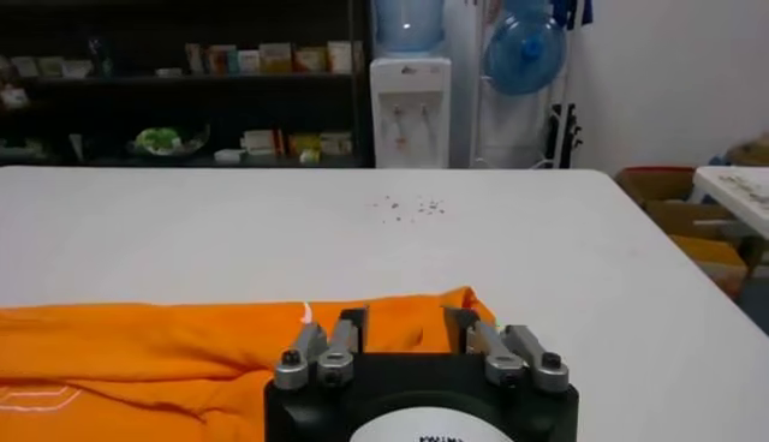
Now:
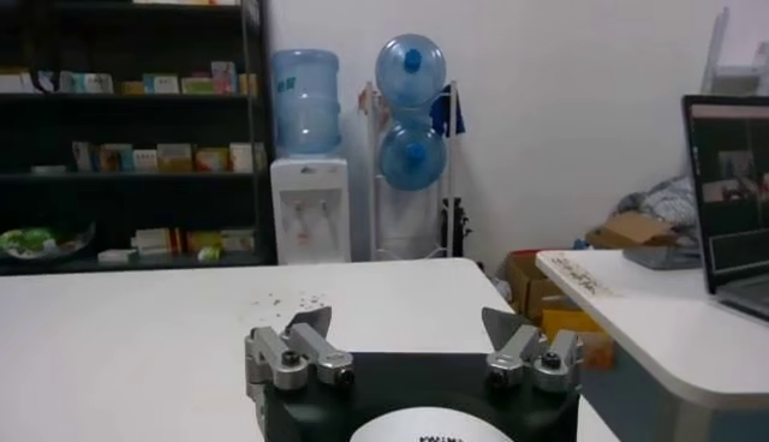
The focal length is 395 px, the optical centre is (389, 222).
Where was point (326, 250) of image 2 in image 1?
[423, 156]
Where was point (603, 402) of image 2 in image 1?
hidden
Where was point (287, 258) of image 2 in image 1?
[385, 163]
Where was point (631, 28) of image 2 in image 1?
out of view
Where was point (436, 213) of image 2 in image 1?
[543, 121]
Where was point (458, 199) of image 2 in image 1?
[572, 106]
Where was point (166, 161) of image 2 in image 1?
[268, 62]
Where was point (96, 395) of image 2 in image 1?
[245, 278]
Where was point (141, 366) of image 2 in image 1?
[277, 256]
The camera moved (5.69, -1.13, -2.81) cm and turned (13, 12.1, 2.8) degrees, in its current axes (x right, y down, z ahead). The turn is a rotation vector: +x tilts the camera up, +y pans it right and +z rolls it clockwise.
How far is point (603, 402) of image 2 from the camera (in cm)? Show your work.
In image 1: hidden, so can't triangulate
Estimated depth: about 146.3 cm
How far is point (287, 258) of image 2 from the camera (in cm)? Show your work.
In image 1: (385, 163)
Lens distortion: small
Corrected for the turn = (385, 163) rotated by (-13, -12.1, -2.8) degrees = (299, 255)
Disparity in x = 299 - 287 = 12 px
Pixels from centre = 299 - 389 = -90 px
Depth = (focal length * move right - pixels from centre * move ahead) / disparity = (395 * 5.69 - (-90) * (-2.81)) / 12 = (2247.55 - 252.9) / 12 = 1994.65 / 12 = 166.2 cm
